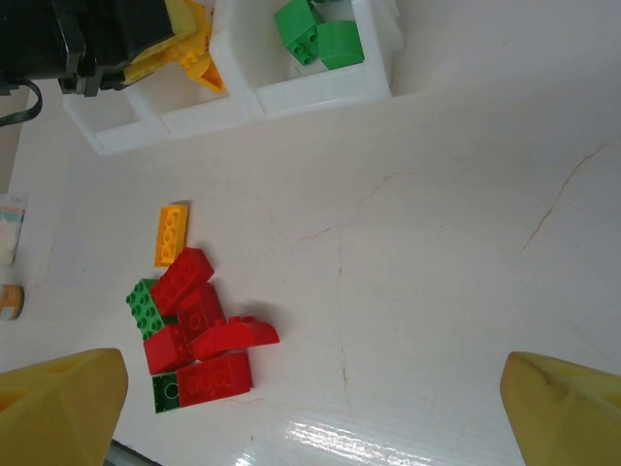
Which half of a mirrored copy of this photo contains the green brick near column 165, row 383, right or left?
right

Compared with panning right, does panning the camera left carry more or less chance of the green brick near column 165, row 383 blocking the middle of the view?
more

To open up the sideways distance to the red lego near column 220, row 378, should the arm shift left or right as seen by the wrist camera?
right

